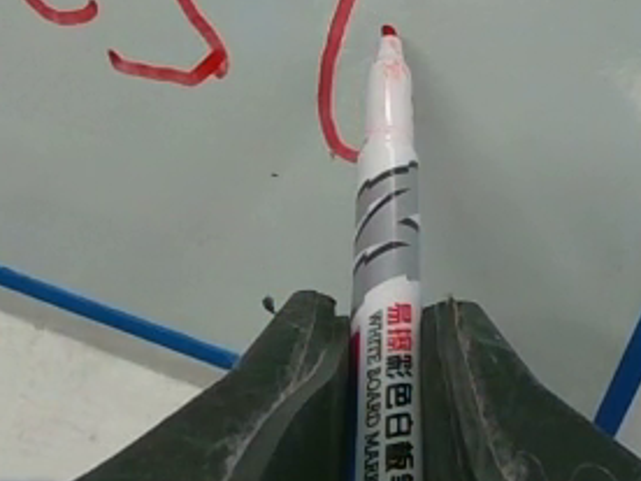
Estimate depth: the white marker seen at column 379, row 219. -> 0.149m
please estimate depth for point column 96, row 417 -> 0.278m
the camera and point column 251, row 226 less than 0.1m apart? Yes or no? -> no
